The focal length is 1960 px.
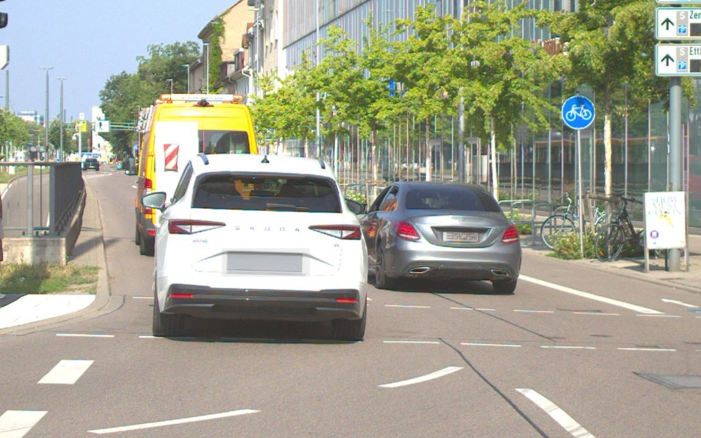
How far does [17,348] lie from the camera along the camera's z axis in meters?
16.1

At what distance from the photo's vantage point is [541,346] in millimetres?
17756

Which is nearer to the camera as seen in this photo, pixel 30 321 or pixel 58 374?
pixel 58 374

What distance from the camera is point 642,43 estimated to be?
3494 cm

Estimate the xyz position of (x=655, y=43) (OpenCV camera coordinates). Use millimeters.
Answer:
(5397, -3089, 34754)

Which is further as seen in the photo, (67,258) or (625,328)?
(67,258)

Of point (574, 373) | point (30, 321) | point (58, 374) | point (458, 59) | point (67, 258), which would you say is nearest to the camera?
point (58, 374)

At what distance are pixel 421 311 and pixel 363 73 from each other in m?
43.9

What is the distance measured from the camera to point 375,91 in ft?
214

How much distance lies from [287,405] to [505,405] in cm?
149

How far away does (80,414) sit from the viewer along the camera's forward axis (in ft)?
40.7

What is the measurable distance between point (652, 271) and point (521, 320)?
11222 mm

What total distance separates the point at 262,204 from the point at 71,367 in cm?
213

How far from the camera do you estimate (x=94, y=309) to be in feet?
65.9

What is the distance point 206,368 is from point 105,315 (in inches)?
168

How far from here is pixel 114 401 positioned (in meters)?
13.1

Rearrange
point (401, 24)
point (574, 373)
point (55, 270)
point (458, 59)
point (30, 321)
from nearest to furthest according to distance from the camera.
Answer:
1. point (574, 373)
2. point (30, 321)
3. point (55, 270)
4. point (458, 59)
5. point (401, 24)

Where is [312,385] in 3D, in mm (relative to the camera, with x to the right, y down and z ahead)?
(-277, 1195, 14189)

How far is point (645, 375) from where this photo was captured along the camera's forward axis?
15404 mm

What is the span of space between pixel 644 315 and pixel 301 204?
26.7 feet

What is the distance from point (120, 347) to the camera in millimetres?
16333

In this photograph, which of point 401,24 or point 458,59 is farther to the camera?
point 401,24

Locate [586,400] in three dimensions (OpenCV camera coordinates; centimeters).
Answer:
(165, 126, 1371)
